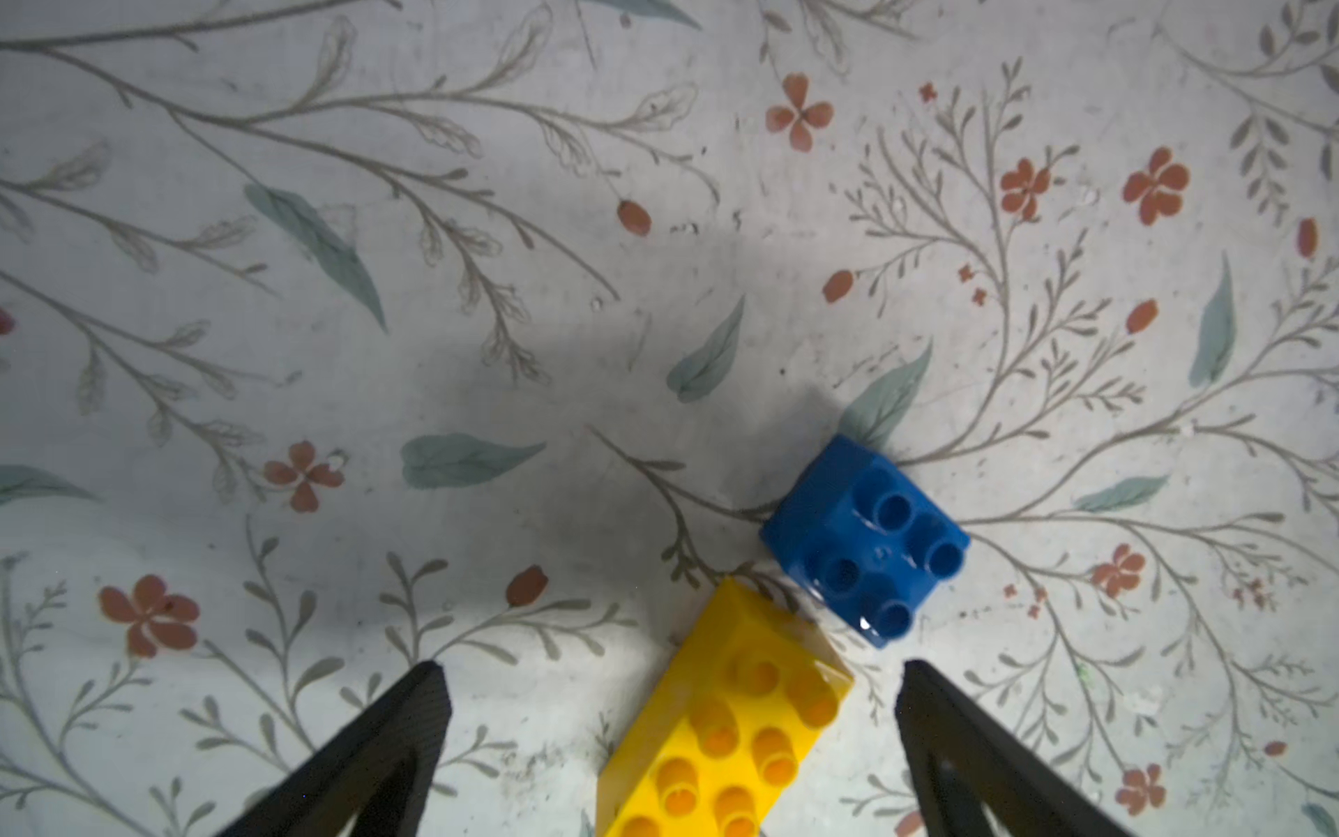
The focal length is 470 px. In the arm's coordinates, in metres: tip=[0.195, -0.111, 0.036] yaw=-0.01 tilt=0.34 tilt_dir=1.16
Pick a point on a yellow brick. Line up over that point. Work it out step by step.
Yellow brick: at (755, 684)
Where the gripper would land: (654, 616)
Gap right in the picture: about 0.021 m
Gap up in the picture: about -0.007 m
Picture right, in the arm's axes = (cos(yaw), sin(yaw)) = (cos(-0.01), sin(-0.01)) = (1.000, -0.010)
Picture up, in the arm's axes = (-sin(yaw), cos(yaw)) = (0.010, 1.000)
Move = gap right * picture right + gap up * picture up = 0.021 * (1.000, -0.010) + (-0.007) * (0.010, 1.000) = (0.021, -0.007) m
New position = tip + move = (0.195, -0.111) + (0.021, -0.007) = (0.216, -0.118) m
Distance to move = sqrt(0.021^2 + (-0.007)^2) = 0.022 m
Lined up before moving (within 0.02 m)? 0.022 >= 0.02, so no
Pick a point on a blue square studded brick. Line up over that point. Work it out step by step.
Blue square studded brick: at (858, 536)
Where the gripper would land: (654, 616)
Gap right in the picture: about 0.042 m
Gap up in the picture: about 0.025 m
Picture right, in the arm's axes = (cos(yaw), sin(yaw)) = (cos(-0.01), sin(-0.01)) = (1.000, -0.010)
Picture up, in the arm's axes = (-sin(yaw), cos(yaw)) = (0.010, 1.000)
Move = gap right * picture right + gap up * picture up = 0.042 * (1.000, -0.010) + 0.025 * (0.010, 1.000) = (0.042, 0.025) m
New position = tip + move = (0.195, -0.111) + (0.042, 0.025) = (0.237, -0.086) m
Distance to move = sqrt(0.042^2 + 0.025^2) = 0.049 m
Lined up before moving (within 0.02 m)? 0.049 >= 0.02, so no
